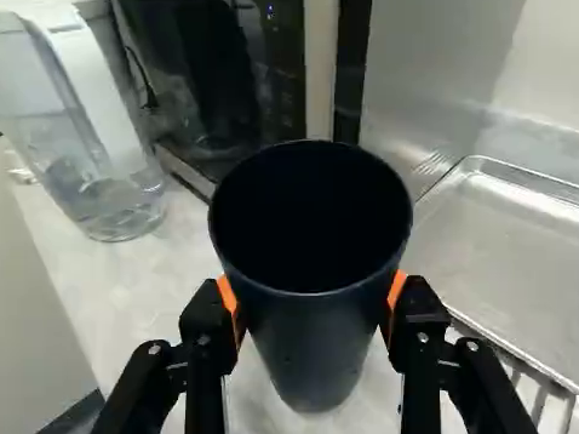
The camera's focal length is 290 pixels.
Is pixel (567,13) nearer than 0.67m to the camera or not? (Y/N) Y
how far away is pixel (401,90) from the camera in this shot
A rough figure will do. 21cm
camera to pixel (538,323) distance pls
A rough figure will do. 26cm
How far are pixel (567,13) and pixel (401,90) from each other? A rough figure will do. 36cm
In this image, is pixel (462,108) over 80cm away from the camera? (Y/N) N
